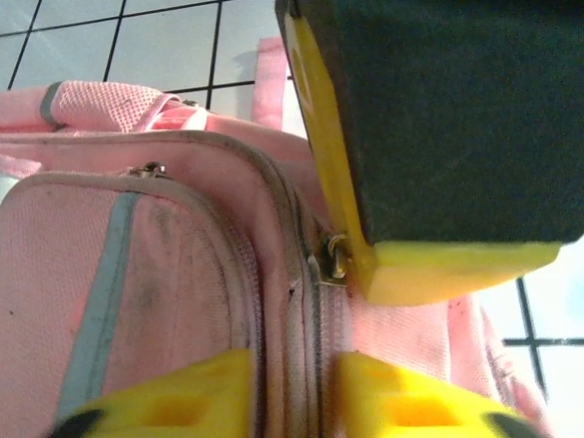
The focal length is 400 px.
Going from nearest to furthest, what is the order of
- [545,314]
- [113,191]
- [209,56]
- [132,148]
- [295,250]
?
[295,250]
[113,191]
[132,148]
[545,314]
[209,56]

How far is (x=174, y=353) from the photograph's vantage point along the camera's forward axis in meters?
0.111

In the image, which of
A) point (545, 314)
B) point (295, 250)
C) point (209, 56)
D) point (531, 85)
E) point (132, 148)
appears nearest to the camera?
point (531, 85)

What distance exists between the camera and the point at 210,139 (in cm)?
13.4

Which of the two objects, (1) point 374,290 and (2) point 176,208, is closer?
(1) point 374,290

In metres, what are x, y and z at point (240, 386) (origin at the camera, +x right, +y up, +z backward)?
(-0.010, -0.032, -0.074)

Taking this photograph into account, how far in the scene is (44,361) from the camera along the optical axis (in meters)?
0.128

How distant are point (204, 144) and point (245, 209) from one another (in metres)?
0.034

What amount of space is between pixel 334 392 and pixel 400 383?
0.080 ft

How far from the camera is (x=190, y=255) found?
114 mm

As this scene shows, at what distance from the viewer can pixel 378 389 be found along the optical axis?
0.236 feet

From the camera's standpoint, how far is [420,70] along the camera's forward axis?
47 millimetres

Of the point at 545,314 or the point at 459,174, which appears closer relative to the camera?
the point at 459,174

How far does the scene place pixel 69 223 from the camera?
5.37 inches

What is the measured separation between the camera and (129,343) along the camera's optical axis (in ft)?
0.386

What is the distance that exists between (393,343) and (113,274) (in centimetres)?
8.8

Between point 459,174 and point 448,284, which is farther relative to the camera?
point 448,284

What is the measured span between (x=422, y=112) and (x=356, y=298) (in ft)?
0.207

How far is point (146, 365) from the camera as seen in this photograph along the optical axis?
11.4cm

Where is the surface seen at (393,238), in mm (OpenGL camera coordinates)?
(16, -3, -61)

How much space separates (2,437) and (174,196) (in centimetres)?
10.0

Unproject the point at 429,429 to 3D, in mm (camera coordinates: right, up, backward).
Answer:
(21, -33, -60)

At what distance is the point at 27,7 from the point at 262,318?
0.476 m
